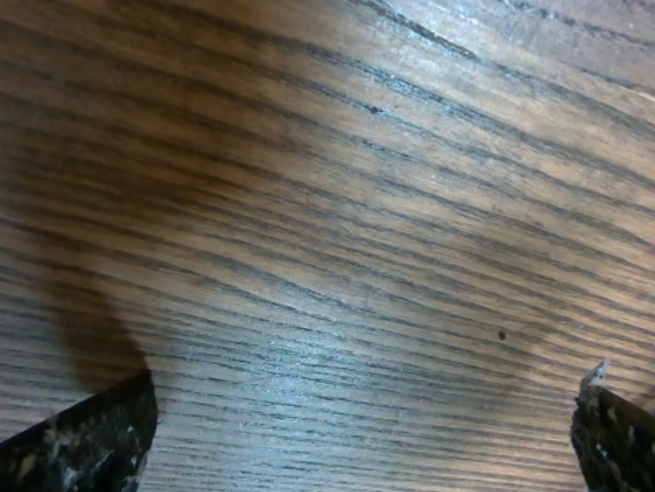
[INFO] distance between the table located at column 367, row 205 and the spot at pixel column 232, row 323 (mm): 38
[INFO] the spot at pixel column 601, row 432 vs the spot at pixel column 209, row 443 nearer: spot at pixel column 601, row 432
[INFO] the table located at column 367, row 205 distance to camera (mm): 88
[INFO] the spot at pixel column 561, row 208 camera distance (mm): 91
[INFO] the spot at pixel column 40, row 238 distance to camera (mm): 85
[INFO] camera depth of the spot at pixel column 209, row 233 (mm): 87
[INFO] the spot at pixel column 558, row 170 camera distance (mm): 88
